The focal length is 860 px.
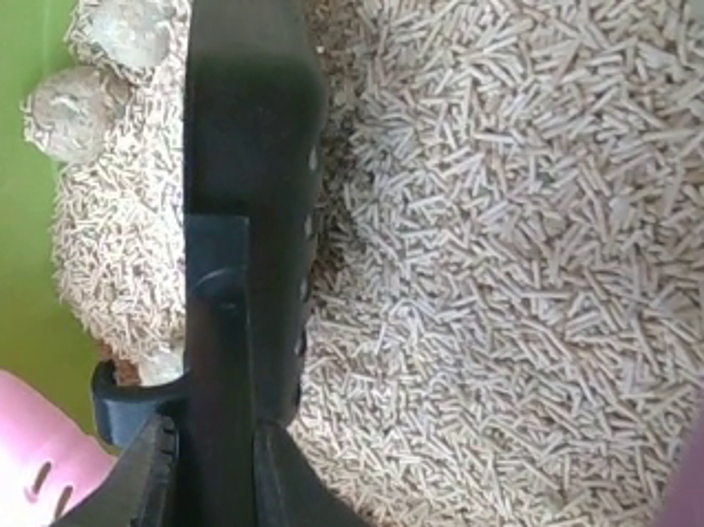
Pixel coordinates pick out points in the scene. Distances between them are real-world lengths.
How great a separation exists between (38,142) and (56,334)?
7.2 centimetres

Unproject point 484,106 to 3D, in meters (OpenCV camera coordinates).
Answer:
(0.028, -0.034, 0.196)

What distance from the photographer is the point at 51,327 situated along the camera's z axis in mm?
302

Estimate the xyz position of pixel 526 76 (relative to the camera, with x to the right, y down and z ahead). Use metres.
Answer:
(0.035, -0.039, 0.190)

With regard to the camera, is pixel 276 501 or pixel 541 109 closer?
pixel 276 501

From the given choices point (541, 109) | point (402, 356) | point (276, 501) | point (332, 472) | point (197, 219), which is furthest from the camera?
point (332, 472)

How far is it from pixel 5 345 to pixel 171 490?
20.1 centimetres

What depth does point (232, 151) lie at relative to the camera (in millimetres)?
162

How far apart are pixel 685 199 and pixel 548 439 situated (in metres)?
0.062

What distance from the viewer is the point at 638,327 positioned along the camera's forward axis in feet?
0.611

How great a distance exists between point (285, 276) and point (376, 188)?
54 mm

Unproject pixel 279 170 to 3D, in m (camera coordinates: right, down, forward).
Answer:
(-0.014, -0.018, 0.166)

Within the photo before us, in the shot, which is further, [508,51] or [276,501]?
[508,51]

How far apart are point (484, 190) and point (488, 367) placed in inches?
1.62

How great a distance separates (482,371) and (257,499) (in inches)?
4.08

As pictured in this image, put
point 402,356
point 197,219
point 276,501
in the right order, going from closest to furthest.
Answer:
1. point 276,501
2. point 197,219
3. point 402,356

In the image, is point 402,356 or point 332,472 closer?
point 402,356

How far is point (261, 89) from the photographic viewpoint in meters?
0.162

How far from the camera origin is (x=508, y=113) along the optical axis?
193mm

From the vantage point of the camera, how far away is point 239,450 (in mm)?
128

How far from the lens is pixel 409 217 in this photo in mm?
212

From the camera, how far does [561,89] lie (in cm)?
18.7

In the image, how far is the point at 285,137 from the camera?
0.165 metres
